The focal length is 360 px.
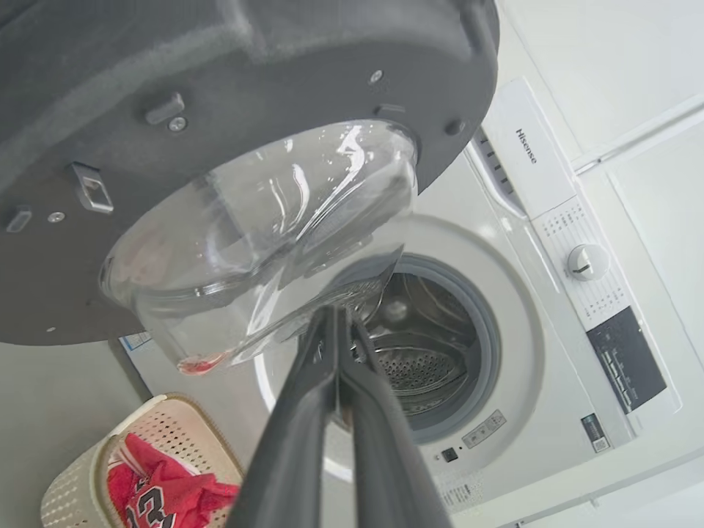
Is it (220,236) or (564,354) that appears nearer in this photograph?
(220,236)

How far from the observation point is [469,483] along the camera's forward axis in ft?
1.821

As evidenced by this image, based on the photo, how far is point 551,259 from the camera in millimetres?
496

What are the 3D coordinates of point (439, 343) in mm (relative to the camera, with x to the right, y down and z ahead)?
(140, 129, 574)

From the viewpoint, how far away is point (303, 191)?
200 millimetres

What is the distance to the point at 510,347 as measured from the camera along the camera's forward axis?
0.538 m

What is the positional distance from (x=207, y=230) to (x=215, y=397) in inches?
18.69

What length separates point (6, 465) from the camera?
402 millimetres

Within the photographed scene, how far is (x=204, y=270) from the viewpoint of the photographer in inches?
7.98

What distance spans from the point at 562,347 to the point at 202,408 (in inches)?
22.15

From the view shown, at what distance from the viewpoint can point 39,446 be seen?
0.448m

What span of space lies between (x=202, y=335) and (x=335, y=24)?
0.183m

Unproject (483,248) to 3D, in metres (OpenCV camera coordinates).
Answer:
(0.188, -0.020, 0.521)

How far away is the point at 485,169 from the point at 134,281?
457mm

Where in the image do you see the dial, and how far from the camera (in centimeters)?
(587, 261), 48.5 centimeters

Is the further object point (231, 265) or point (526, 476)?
point (526, 476)

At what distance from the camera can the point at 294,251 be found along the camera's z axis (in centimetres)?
21.7

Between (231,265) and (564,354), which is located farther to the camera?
(564,354)
